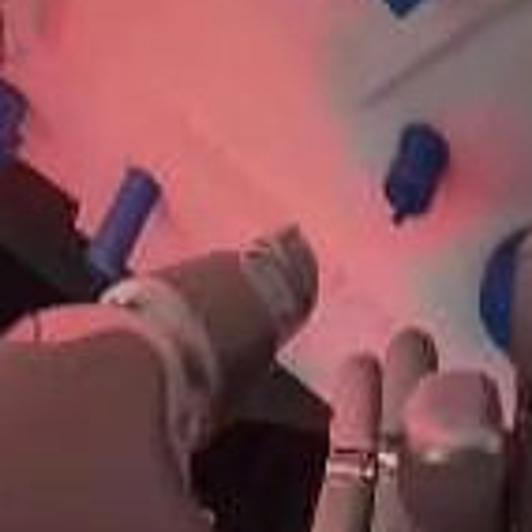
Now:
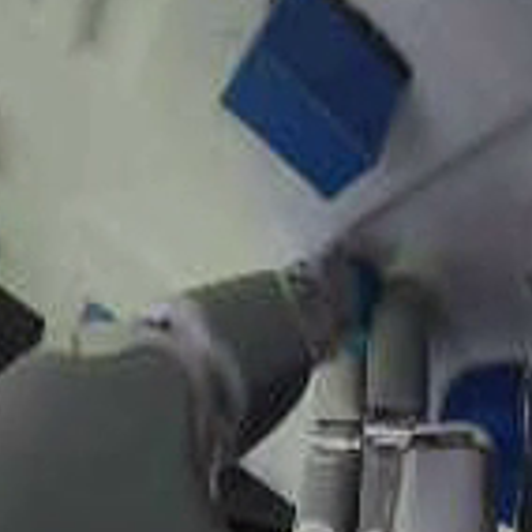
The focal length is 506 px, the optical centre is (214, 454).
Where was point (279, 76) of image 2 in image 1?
out of view
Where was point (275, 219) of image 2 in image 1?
[335, 62]
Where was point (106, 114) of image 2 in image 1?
out of view
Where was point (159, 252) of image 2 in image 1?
[210, 107]
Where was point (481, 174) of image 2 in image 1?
out of view
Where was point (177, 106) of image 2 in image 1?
out of view
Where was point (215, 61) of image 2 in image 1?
out of view
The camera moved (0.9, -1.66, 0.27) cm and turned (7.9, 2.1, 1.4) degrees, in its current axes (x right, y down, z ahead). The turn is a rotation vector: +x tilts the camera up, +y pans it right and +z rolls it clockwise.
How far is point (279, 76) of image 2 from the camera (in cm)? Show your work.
In image 1: out of view, so can't triangulate
Depth by eye ≈ 5.8 cm
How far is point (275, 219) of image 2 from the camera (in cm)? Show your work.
In image 1: (335, 62)
Lens distortion: too large to triangulate
Depth by eye ≈ 11.5 cm
